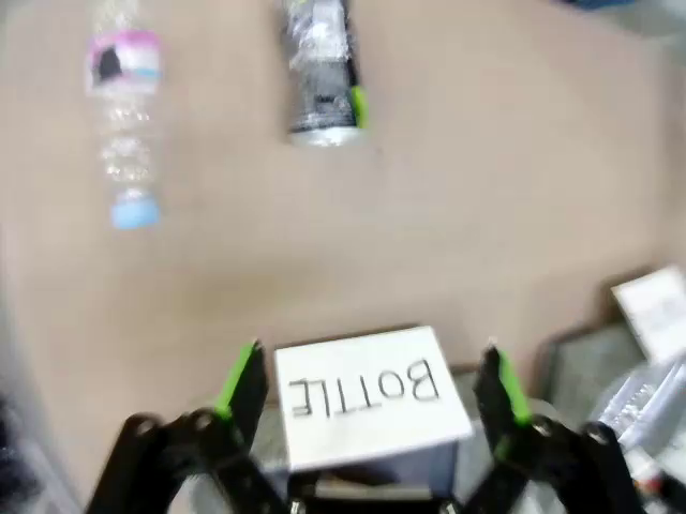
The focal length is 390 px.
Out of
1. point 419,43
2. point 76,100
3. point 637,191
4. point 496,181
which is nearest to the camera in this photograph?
point 76,100

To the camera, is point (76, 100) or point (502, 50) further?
point (502, 50)

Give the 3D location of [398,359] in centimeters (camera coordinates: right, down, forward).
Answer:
(4.2, 7.4, 29.0)

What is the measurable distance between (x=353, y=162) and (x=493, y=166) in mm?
126

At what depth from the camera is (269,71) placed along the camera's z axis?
0.850 ft

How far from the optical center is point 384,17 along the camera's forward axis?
0.880 feet

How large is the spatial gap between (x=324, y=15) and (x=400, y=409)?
27.5 centimetres

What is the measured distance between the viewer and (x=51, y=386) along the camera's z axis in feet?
0.86

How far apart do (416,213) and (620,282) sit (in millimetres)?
294

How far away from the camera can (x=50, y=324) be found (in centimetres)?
25.3

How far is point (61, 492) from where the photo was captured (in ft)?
0.92

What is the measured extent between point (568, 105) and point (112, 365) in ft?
1.58

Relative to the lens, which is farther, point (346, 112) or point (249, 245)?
point (249, 245)

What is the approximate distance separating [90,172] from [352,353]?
243 mm

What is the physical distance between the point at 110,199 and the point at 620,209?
0.50 meters

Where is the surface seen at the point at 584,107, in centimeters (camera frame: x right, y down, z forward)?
(25.1, -16.1, 32.6)

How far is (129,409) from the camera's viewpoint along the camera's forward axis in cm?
28.2

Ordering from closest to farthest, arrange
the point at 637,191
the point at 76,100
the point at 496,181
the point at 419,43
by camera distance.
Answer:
the point at 76,100
the point at 419,43
the point at 496,181
the point at 637,191

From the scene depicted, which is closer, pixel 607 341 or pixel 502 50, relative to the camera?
pixel 502 50

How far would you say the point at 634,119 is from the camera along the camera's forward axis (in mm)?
347

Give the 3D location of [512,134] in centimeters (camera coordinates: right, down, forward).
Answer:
(15.2, -11.5, 31.3)

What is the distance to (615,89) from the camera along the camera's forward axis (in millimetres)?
333

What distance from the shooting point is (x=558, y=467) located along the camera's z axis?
8.4cm
